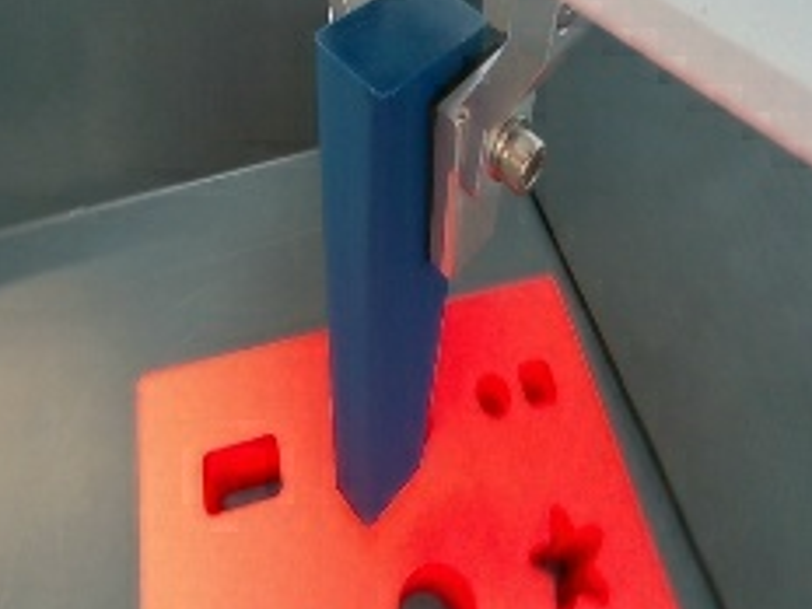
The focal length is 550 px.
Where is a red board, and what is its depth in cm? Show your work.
Pixel: (523, 516)
Endpoints: (141, 518), (642, 518)
Size in pixels = 642 - 141 = 501 px
Actual size ≈ 23.4 cm
Distance = focal length * actual size / size in pixels = 550 * 23.4 / 501 = 25.7 cm
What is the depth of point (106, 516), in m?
0.290
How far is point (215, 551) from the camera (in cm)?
24.1
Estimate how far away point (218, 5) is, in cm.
33.6
